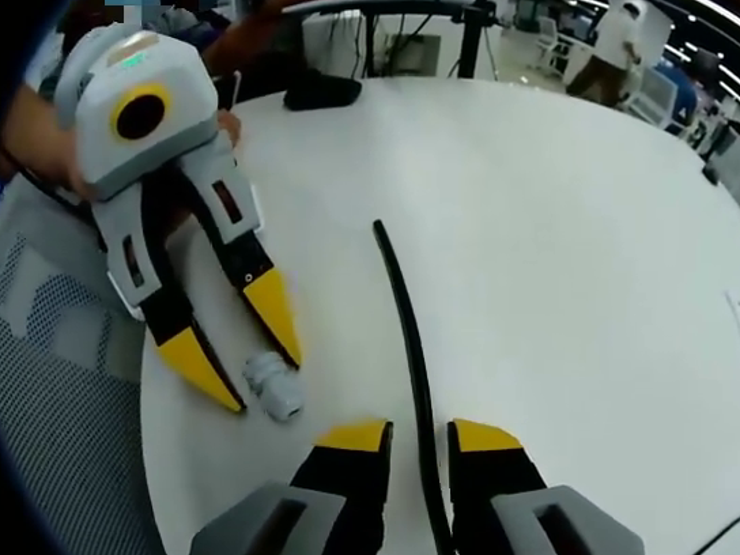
Prompt: What's the distance to pixel (351, 282) from the camera position in cm? Return JSON.
Response: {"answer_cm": 17.2}

Prompt: Can you tell me whether pixel (369, 385) or pixel (586, 241) is closer to the camera? Return JSON.
Response: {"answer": "pixel (369, 385)"}

Prompt: closer one? pixel (555, 279) / pixel (211, 191)
Return JSON.
Response: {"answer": "pixel (211, 191)"}

Prompt: Which of pixel (586, 461) and pixel (404, 105) is at the greater distance from the camera? Return JSON.
Response: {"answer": "pixel (404, 105)"}

Prompt: Distance, pixel (211, 191) to pixel (404, 105) in cm? Return JSON.
Response: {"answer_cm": 26.9}

Prompt: Please give distance of pixel (369, 385) from pixel (351, 282). Report lengths in cm. Return JSON.
Response: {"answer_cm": 6.2}

